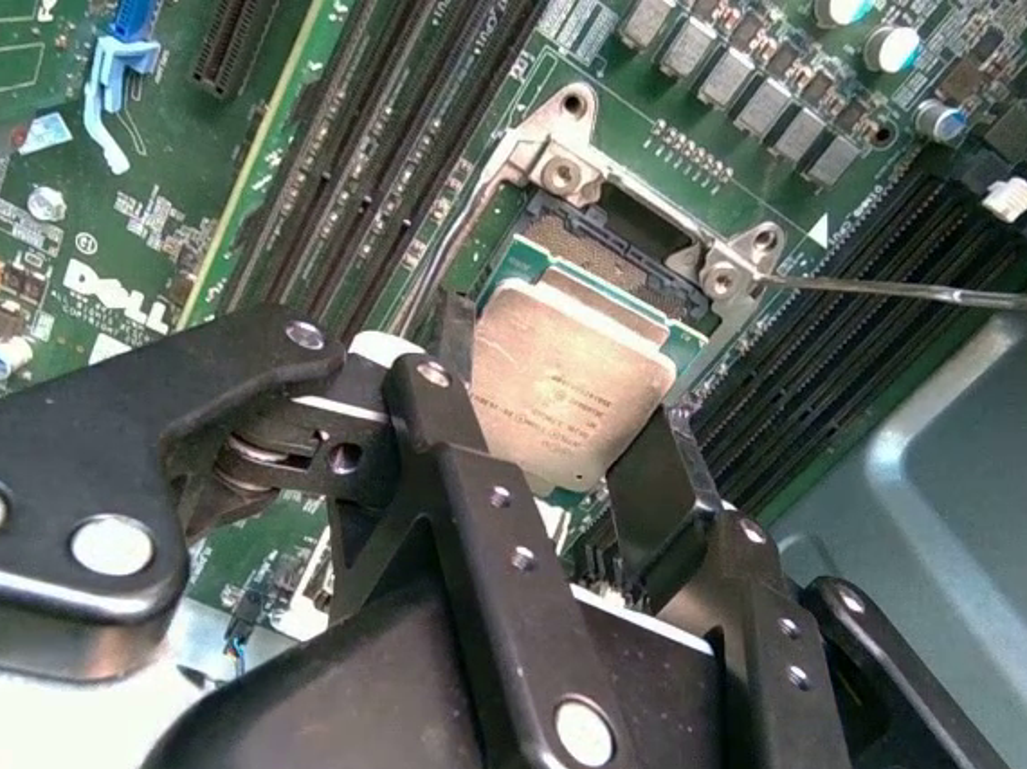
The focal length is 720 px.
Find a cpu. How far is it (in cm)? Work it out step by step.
Location: (579, 411)
Edge pixels: (472, 340), (633, 437)
Size in pixels = sqrt((633 - 472)**2 + (437 - 340)**2) = 188 px
True size ~ 3.9 cm
Distance from the camera = focal length * true size / size in pixels = 720 * 3.9 / 188 = 14.9 cm
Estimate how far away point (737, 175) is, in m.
0.16
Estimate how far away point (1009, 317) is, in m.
0.18
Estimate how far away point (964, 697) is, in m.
0.15
